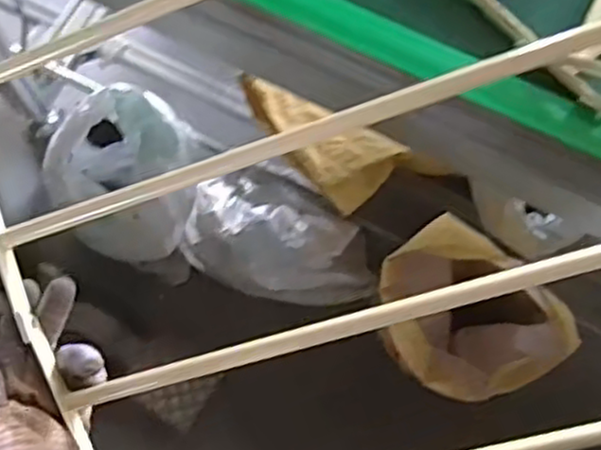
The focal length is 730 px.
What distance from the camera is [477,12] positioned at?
73.5cm

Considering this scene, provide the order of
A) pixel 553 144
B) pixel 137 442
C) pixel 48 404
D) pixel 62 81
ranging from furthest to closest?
pixel 62 81 → pixel 137 442 → pixel 553 144 → pixel 48 404

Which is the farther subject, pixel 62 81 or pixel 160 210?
pixel 62 81

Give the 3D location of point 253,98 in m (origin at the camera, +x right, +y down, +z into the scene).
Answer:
(-0.093, -0.249, 1.432)

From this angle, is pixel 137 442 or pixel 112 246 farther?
pixel 112 246

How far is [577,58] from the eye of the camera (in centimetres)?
67.9

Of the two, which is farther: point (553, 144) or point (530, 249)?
point (530, 249)

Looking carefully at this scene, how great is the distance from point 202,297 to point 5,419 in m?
1.045

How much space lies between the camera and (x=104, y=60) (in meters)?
1.640

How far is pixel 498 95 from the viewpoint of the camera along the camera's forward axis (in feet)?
2.286

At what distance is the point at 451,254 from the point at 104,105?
72.4 centimetres

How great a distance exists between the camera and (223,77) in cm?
161.2

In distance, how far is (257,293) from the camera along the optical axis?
1.510 m

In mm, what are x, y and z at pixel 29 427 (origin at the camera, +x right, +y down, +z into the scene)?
(-186, 140, 495)

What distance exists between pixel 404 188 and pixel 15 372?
1.074m

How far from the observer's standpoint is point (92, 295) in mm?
1494

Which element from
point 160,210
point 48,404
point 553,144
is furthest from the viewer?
point 160,210

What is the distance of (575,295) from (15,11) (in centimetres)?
138.6

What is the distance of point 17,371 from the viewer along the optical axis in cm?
51.1

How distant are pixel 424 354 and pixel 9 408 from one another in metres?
0.770

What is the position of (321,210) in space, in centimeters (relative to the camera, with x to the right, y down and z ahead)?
(4.2, -3.0, 146.4)

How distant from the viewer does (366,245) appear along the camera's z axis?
1590 mm

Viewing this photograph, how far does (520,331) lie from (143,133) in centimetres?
77.7
